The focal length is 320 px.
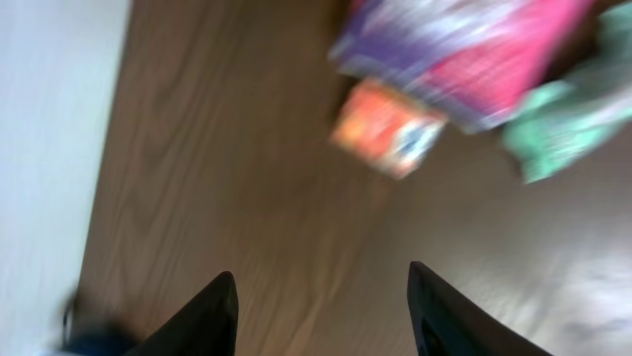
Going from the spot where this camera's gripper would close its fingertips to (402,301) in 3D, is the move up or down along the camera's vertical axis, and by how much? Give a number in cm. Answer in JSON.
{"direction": "down", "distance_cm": 8.6}

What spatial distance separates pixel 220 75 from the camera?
33.7 centimetres

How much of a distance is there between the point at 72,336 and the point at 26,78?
39.4cm

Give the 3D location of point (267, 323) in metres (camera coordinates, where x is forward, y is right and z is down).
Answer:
(0.374, -0.054, 0.173)

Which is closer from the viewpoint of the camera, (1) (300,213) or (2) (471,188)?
(2) (471,188)

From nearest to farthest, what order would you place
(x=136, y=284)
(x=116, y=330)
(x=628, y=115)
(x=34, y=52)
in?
(x=628, y=115) < (x=34, y=52) < (x=136, y=284) < (x=116, y=330)

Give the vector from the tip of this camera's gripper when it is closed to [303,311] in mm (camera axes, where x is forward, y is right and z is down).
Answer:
(259, -10, 115)

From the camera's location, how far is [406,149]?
0.842 feet

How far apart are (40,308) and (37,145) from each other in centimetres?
25.1

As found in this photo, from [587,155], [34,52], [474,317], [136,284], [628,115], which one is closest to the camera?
[474,317]

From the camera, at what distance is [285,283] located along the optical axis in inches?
13.96

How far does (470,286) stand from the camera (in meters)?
0.285

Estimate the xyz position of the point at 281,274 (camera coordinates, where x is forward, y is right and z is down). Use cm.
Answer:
(35.5, -3.4, 10.8)

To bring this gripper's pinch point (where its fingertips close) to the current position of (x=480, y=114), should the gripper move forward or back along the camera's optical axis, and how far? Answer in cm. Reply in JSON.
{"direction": "forward", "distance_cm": 12.0}

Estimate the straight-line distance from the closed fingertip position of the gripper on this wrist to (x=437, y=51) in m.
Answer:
0.184

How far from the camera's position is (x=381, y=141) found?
26.4cm

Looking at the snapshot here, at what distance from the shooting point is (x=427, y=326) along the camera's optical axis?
8.1cm

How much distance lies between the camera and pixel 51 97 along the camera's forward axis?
1.081ft

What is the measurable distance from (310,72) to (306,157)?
0.081m

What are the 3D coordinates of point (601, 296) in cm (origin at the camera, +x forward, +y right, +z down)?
(25.1, 22.8, 9.4)

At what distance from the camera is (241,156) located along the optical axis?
0.346 m

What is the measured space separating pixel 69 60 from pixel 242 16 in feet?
0.615

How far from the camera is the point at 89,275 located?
47.5 cm

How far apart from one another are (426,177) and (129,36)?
364 mm

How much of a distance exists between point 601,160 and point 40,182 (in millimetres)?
539

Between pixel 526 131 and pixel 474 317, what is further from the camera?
pixel 526 131
